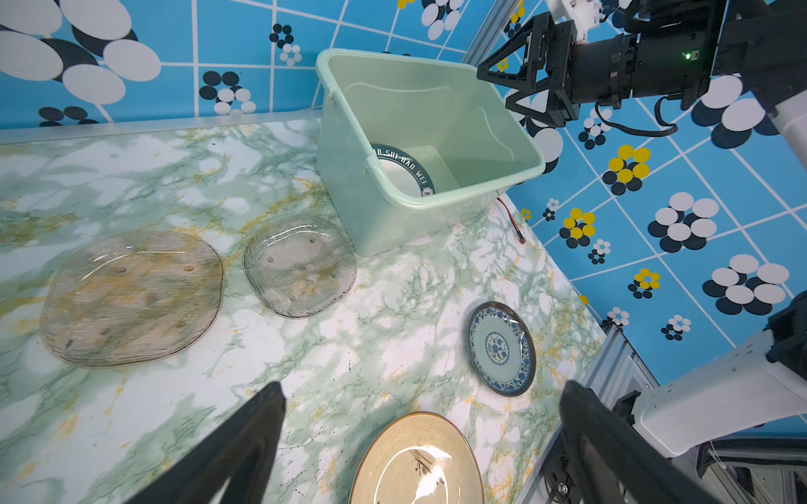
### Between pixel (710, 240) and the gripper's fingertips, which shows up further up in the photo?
Pixel (710, 240) is further up in the photo.

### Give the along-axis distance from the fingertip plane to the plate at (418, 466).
Roughly 14.3 cm ahead of the tips.

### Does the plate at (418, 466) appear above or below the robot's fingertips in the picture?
The plate at (418, 466) appears below the robot's fingertips in the picture.

